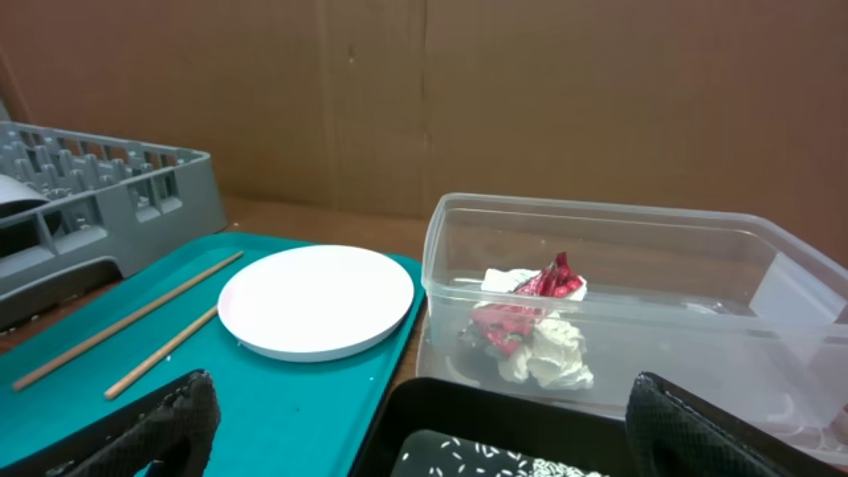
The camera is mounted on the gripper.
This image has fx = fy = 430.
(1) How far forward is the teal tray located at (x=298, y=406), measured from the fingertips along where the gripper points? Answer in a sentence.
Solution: The remaining forward travel before the fingers are even with the teal tray is 165 millimeters.
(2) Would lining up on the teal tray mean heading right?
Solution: nope
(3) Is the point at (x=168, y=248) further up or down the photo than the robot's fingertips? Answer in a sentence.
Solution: In the photo, the point at (x=168, y=248) appears further up.
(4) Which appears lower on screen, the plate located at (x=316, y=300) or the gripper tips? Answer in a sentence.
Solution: The gripper tips are lower in the camera image.
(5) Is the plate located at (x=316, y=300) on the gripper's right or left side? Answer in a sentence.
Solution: To grasp the plate, the jaws have to slide left.
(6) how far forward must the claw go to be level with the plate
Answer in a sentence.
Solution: Looking down the gripper's axis, the fingertips are behind the plate by 296 millimeters.
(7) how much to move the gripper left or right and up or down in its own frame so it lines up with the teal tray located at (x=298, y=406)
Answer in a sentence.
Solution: The in-plane displacement from the gripper axis to the teal tray located at (x=298, y=406) amounts to 91 millimeters to the left and 176 millimeters down.
